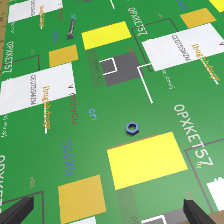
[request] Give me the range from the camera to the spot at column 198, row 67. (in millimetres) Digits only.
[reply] 272
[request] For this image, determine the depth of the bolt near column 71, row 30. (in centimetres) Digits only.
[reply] 35.0
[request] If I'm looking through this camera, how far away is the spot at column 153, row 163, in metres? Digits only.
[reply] 0.216
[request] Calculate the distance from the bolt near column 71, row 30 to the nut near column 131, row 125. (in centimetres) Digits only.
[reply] 20.1
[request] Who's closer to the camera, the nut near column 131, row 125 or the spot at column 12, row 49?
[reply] nut near column 131, row 125
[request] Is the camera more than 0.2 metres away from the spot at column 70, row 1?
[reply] yes
